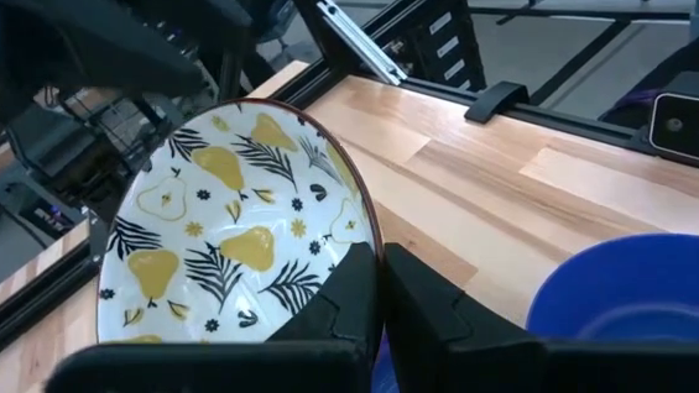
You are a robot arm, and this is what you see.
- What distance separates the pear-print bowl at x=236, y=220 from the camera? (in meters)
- Approximately 0.162 m.
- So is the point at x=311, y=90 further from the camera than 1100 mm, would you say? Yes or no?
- No.
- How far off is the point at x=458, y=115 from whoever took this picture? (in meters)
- Approximately 0.414 m.
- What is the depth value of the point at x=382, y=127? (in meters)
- Approximately 0.460 m.
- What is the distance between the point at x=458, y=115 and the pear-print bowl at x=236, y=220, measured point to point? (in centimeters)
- Approximately 31.2 cm.
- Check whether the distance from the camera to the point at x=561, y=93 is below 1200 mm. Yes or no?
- No.
